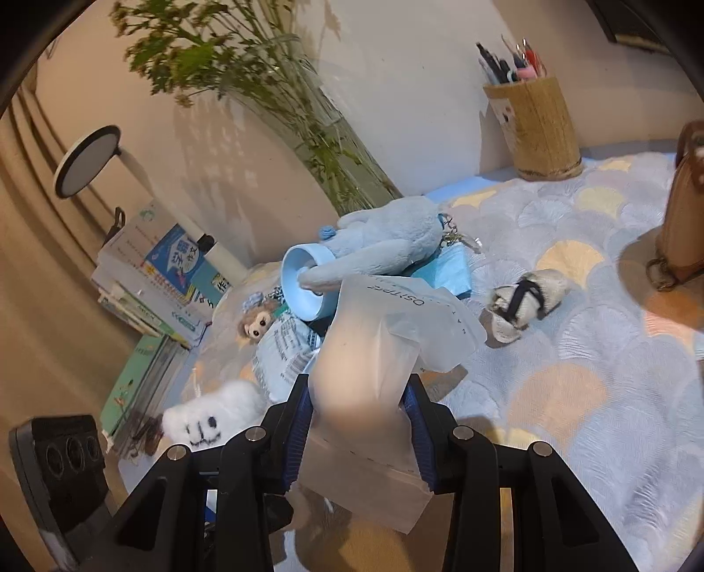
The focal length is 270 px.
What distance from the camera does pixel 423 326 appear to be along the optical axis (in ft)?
0.32

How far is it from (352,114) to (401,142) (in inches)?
3.08

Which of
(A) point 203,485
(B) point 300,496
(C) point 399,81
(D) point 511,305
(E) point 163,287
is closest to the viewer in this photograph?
(A) point 203,485

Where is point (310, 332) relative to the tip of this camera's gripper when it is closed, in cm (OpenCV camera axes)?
(-3.7, -2.0, 9.0)

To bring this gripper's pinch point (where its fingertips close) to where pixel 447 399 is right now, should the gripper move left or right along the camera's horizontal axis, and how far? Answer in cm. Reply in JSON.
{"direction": "right", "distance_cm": 5.4}

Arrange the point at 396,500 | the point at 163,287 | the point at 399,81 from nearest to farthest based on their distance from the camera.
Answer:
the point at 396,500, the point at 399,81, the point at 163,287

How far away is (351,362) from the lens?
100 millimetres

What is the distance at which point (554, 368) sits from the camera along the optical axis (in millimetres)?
119

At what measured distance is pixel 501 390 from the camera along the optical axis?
0.435 feet

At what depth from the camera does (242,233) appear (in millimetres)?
515

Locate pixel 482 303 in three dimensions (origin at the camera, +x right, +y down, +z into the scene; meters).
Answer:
(0.092, -0.007, 0.178)

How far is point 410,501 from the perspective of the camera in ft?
0.29

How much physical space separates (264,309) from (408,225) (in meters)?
0.20

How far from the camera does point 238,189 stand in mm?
432

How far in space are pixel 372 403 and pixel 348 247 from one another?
0.490 ft

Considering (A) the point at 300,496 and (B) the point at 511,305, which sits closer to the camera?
(B) the point at 511,305

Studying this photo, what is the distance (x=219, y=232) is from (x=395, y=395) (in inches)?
22.48

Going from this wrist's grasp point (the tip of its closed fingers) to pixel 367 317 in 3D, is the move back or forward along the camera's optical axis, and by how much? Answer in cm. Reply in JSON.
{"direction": "back", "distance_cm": 2.3}

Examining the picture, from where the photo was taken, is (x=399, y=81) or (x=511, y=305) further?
(x=399, y=81)

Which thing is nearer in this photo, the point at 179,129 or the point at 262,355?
the point at 262,355

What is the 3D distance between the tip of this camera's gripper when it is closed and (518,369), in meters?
0.09

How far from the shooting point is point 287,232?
1.605 feet

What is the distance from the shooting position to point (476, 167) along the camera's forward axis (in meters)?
0.31

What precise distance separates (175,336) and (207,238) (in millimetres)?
220

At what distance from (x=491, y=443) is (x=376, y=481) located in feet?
0.17

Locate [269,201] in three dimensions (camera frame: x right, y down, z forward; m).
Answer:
(-0.154, -0.200, 0.441)

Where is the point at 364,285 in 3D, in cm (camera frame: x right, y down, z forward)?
(0.4, -1.1, 11.5)
